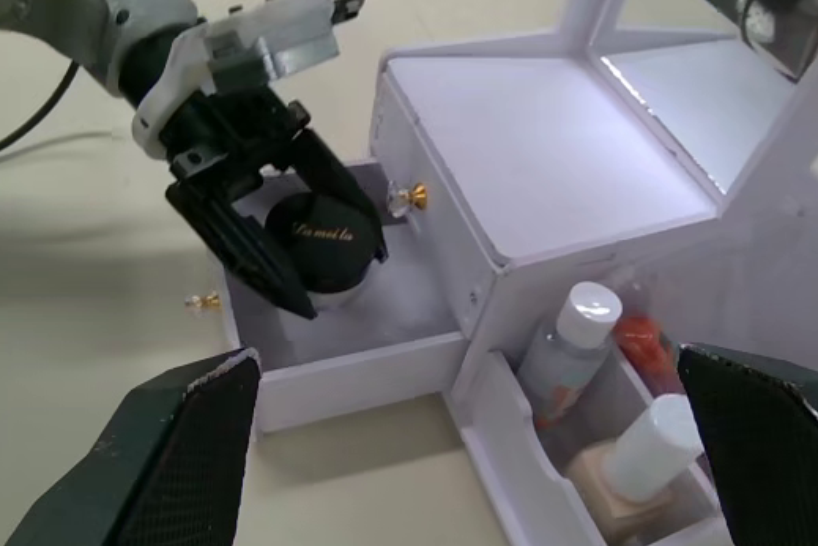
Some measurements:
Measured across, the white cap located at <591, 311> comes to 2 cm.
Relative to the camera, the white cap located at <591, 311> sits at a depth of 26 cm.
